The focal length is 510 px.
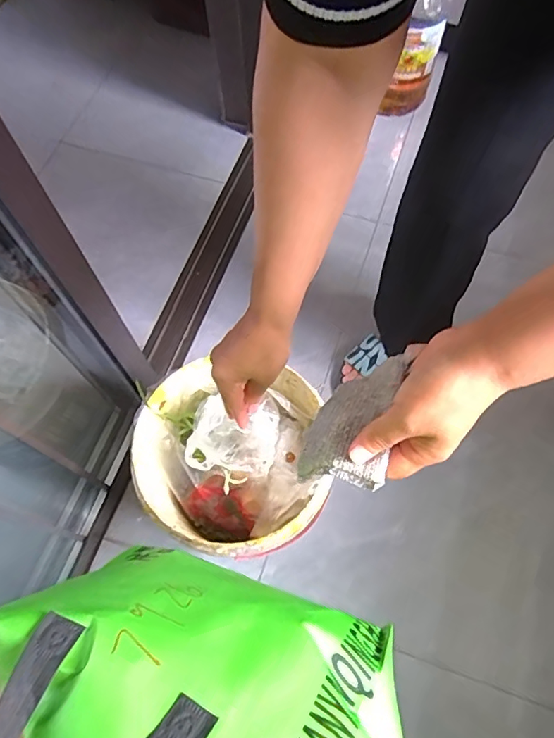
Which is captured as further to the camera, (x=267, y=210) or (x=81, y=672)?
(x=267, y=210)

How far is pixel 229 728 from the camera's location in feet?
0.898

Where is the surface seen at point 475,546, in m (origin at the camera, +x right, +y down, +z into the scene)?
(0.345, 0.308, 0.879)

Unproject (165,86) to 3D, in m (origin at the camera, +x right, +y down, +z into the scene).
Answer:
(-0.334, -0.844, 1.511)

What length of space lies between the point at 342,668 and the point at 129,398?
0.653m

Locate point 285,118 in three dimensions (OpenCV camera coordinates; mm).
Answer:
(6, -178, 359)

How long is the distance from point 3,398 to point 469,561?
31.41 inches

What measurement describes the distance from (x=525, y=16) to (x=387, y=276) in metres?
0.397

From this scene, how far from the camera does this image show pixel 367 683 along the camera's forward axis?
0.364 metres

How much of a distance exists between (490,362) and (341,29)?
0.722ft

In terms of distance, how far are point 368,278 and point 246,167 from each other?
1.406 feet

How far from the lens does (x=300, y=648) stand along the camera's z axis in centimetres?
34.5

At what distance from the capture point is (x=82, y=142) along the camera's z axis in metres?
1.230

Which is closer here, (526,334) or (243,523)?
(526,334)

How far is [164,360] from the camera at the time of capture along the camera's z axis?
1001 mm

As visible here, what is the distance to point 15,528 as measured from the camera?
94.6 cm

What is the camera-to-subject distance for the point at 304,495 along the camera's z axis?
63.7 cm

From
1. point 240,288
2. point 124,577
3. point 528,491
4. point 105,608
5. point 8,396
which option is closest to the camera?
point 105,608

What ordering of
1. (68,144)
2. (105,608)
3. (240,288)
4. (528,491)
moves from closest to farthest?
(105,608), (528,491), (240,288), (68,144)

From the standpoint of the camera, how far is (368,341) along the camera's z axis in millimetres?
957

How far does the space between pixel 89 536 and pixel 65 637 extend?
1.884 ft

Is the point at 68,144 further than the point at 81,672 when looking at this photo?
Yes

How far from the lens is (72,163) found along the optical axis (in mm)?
1184
